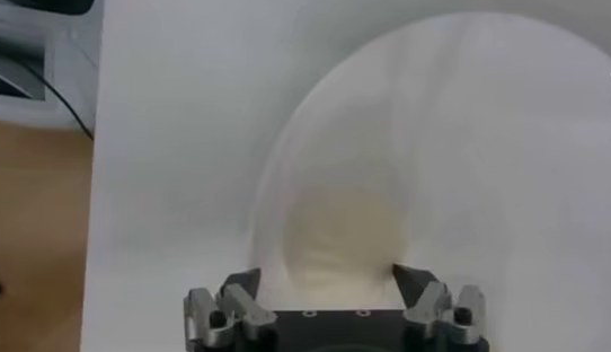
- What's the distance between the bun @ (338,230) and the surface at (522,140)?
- ~14.6 centimeters
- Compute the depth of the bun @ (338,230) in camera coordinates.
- ~25.3 centimeters
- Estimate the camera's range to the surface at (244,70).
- ~25.3 centimeters
